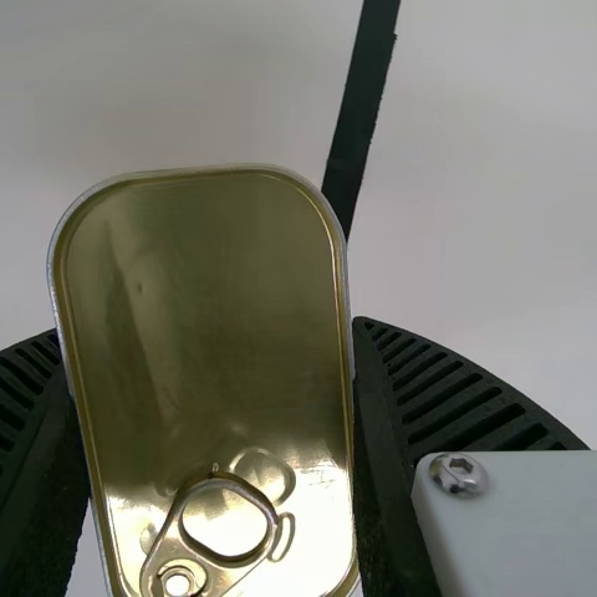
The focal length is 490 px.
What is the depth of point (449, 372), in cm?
9.3
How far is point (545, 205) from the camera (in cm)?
25.0
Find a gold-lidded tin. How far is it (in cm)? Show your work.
Pixel: (200, 291)
Opposite edges: (74, 394), (351, 376)
Size in the image = √((351 − 74)² + (394 − 376)²) = 278 px
True size ≈ 5.2 cm
Distance = focal length × true size / size in the image = 490 × 5.2 / 278 = 9.2 cm
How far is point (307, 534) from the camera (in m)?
0.097
